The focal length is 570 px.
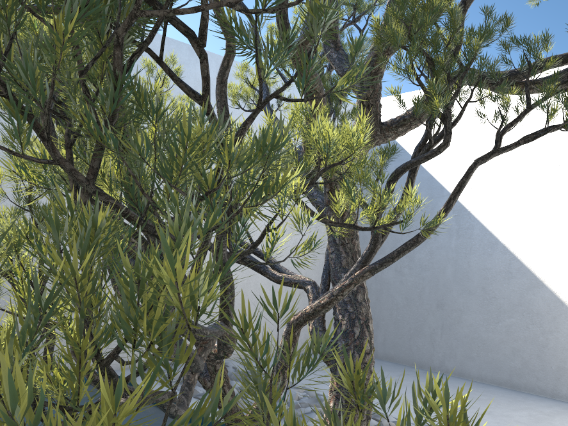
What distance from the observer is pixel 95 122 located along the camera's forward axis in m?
0.44

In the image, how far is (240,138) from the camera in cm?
58

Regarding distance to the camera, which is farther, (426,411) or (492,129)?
(492,129)

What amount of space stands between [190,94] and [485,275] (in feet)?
16.1

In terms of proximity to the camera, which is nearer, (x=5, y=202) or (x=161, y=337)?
(x=161, y=337)

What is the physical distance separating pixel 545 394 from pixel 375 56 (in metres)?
3.77

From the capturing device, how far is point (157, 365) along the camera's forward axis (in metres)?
0.23

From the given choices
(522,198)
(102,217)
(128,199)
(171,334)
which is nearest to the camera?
(171,334)

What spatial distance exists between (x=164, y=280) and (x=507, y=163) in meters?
5.17

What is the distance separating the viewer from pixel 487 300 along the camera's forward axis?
4.97 m

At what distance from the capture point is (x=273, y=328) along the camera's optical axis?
5572 millimetres

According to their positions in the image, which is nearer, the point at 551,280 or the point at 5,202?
the point at 5,202

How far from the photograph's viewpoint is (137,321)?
0.85 feet

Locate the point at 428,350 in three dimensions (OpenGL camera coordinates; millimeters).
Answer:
(1396, -1319, -5354)

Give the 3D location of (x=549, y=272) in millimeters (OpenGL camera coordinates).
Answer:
(2179, -488, -4595)

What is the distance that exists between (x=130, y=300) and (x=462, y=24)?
1714 mm

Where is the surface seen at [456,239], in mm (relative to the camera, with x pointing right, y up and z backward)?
(1609, -252, -5274)

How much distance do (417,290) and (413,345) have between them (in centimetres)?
55

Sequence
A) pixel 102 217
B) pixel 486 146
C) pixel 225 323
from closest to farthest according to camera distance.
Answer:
1. pixel 102 217
2. pixel 225 323
3. pixel 486 146

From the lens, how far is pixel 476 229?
16.8ft

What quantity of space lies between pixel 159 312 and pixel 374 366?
537cm

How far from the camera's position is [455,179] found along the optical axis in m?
5.36

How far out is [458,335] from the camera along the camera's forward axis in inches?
202
